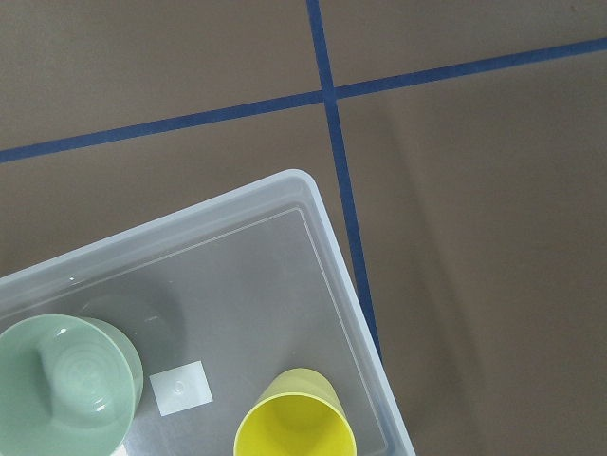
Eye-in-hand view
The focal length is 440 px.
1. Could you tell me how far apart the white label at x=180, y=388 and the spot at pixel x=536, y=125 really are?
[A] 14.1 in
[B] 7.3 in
A
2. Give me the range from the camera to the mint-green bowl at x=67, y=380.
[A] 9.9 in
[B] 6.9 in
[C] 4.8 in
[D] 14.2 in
D
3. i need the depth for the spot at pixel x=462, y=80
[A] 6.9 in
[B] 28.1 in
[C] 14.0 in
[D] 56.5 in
C
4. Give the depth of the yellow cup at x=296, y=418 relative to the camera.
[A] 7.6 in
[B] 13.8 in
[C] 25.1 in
B
